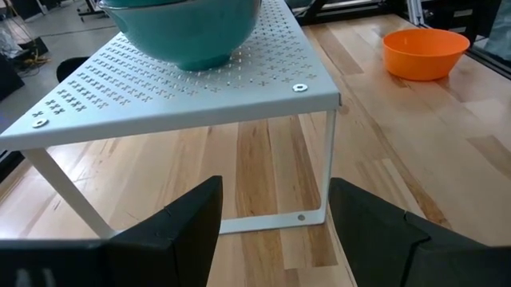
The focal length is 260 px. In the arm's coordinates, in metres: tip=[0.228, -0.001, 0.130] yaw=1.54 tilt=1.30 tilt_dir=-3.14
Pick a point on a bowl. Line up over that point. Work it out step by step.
Bowl: at (426, 59)
Where the gripper would land: below the image
Error right in the image ≈ 0.228 m
Error up in the image ≈ 0.297 m
Image right, in the arm's axes = (cos(yaw), sin(yaw)) = (cos(1.54), sin(1.54)) = (0.031, 1.000)
Image up, in the arm's axes = (-sin(yaw), cos(yaw)) = (-1.000, 0.031)
Move = error right * image right + error up * image up = 0.228 * (0.031, 1.000) + 0.297 * (-1.000, 0.031) = (-0.290, 0.237) m
New position = tip + move = (0.228, -0.001) + (-0.290, 0.237) = (-0.062, 0.236) m
Length of the move = sqrt((-0.290)^2 + 0.237^2) = 0.375 m
Already lined up (within 0.02 m)? 0.375 >= 0.02, so no
